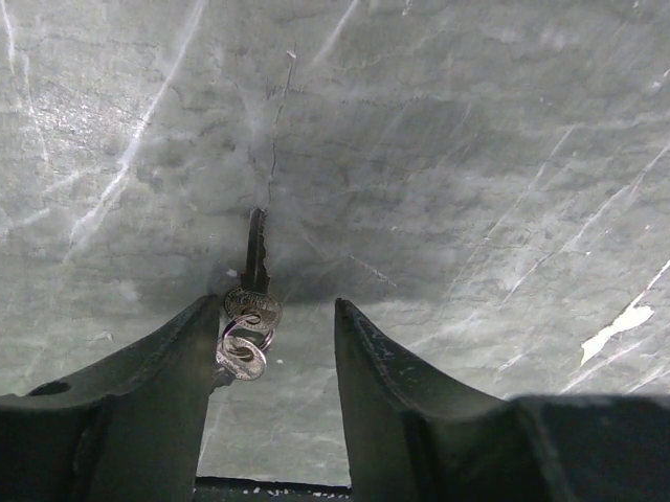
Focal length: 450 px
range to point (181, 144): 11.8 centimeters.
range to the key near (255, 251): 14.0 centimeters.
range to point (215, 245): 13.6 centimeters.
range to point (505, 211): 14.7 centimeters.
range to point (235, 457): 19.8 centimeters.
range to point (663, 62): 12.8 centimeters.
